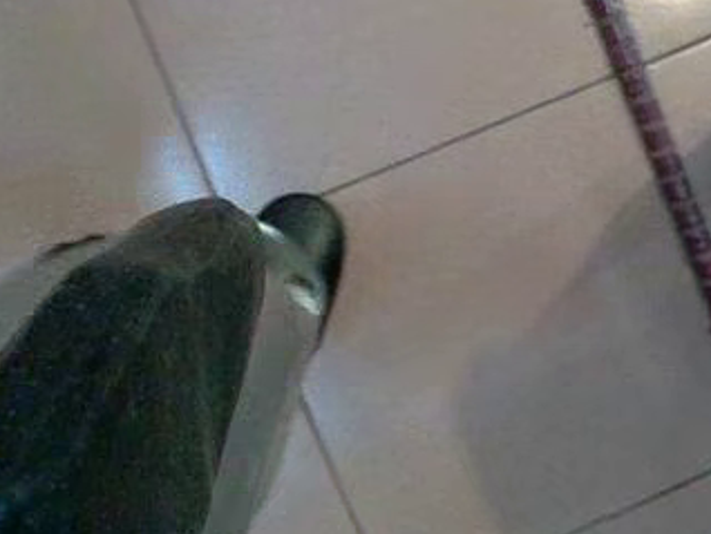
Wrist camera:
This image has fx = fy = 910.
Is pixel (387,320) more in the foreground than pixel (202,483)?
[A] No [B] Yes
A

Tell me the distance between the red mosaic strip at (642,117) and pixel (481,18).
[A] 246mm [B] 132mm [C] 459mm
B

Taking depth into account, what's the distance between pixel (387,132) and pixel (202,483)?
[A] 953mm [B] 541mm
B

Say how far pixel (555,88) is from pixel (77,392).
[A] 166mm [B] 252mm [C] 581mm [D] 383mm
C

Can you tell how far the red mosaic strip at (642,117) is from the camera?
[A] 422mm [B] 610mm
B

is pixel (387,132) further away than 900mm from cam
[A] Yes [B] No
B

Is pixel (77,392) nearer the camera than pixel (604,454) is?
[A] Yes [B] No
A

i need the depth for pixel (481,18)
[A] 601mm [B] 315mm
A

